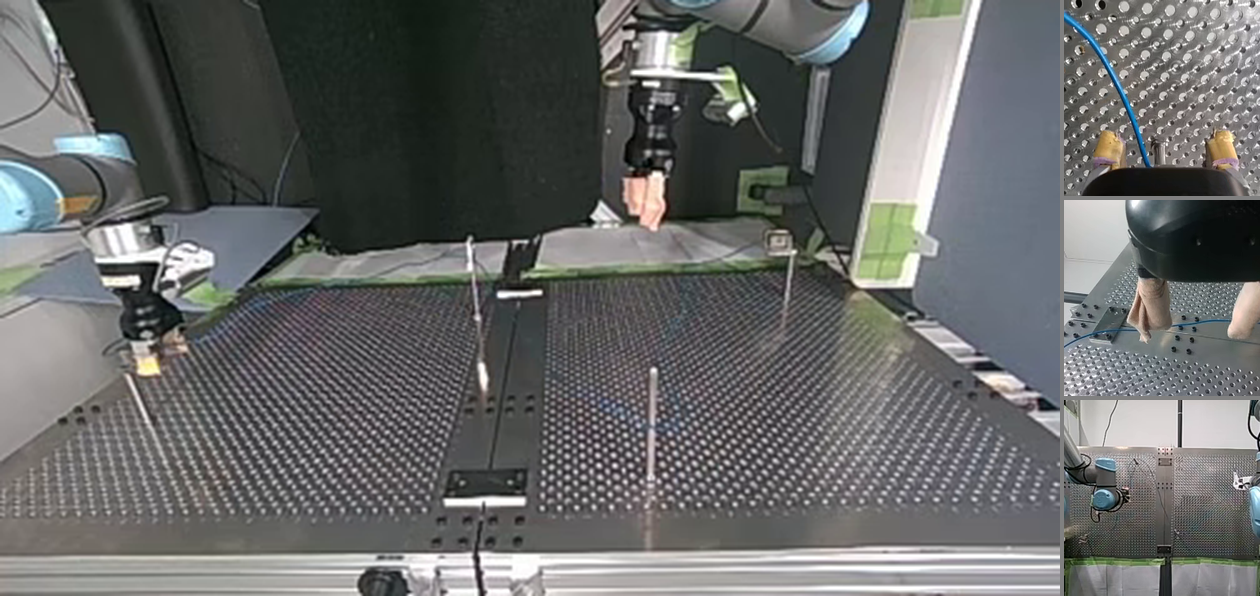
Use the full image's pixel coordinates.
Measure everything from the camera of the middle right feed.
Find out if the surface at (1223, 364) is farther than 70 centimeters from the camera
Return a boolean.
false
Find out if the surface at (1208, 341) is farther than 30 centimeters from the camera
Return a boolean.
true
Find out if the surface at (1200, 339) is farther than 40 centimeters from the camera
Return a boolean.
true
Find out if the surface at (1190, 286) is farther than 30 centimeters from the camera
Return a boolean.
true
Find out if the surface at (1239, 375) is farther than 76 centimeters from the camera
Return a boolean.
false
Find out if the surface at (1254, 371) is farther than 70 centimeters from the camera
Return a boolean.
false
